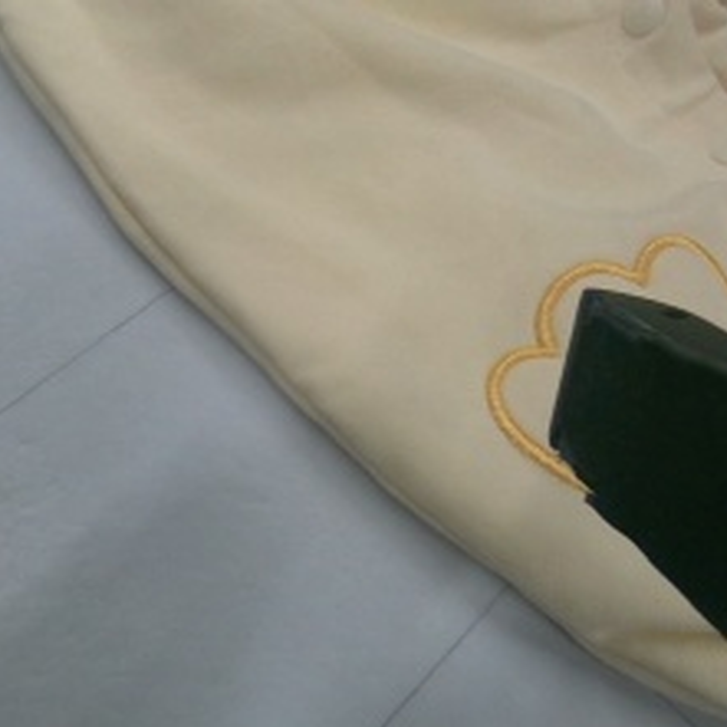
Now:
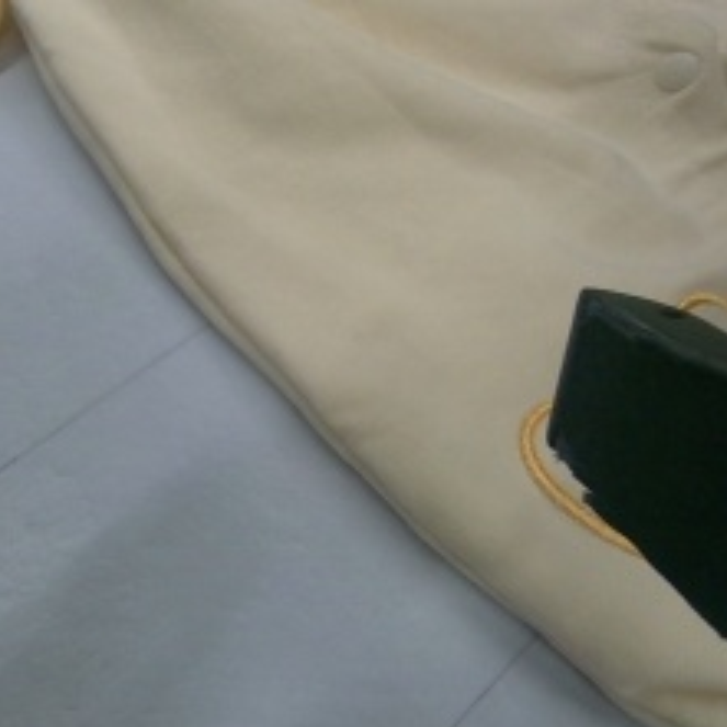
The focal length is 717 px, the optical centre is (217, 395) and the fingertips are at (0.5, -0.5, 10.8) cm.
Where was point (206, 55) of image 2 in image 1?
[161, 15]
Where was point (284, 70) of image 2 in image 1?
[241, 28]
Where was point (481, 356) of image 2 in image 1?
[446, 308]
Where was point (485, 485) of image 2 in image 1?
[451, 436]
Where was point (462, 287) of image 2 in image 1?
[425, 240]
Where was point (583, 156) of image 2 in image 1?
[549, 104]
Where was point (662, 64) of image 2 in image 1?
[628, 9]
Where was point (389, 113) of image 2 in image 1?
[350, 68]
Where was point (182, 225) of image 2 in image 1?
[141, 188]
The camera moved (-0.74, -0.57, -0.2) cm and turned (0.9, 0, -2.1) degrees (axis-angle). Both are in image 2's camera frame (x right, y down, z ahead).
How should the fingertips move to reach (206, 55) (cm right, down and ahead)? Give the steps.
In image 1: (161, 15)
Lens distortion: small
Without the rotation = (161, 15) rotated by (-0.9, 0, 2.1) degrees = (175, 28)
Disparity in x = 175 - 206 = -31 px
Pixels from centre = 175 - 217 = -42 px
Depth = (focal length * move right - pixels from centre * move ahead) / disparity = (717 * (-0.74) - (-42) * (-0.2)) / (-31) = (-530.58 - 8.4) / (-31) = -538.98 / (-31) = 17.4 cm
Right of the camera = (x - centre x) * depth / focal length = (206 - 217) * 17.4 / 717 = -0.3 cm
Down from the camera = (y - centre y) * depth / focal length = (55 - 395) * 17.4 / 717 = -8.3 cm
From the fingertips = (right, down, depth) - fingertips = (-0.3, -8.3, 17.4) - (0.5, -0.5, 10.8) = (-0.8, -7.8, 6.6) cm
Between the fingers? no
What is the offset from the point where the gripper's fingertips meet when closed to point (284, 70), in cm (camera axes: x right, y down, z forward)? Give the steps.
In image 1: (241, 28)
Lens distortion: small
Without the rotation = (241, 28) rotated by (-0.9, 0, 2.1) degrees = (254, 43)
Disparity in x = 254 - 284 = -30 px
Pixels from centre = 254 - 217 = 37 px
Depth = (focal length * move right - pixels from centre * move ahead) / disparity = (717 * (-0.74) - 37 * (-0.2)) / (-30) = (-530.58 - (-7.4)) / (-30) = -523.18 / (-30) = 17.4 cm
Right of the camera = (x - centre x) * depth / focal length = (284 - 217) * 17.4 / 717 = 1.6 cm
Down from the camera = (y - centre y) * depth / focal length = (70 - 395) * 17.4 / 717 = -7.9 cm
From the fingertips = (right, down, depth) - fingertips = (1.6, -7.9, 17.4) - (0.5, -0.5, 10.8) = (1.1, -7.4, 6.6) cm
Between the fingers? no
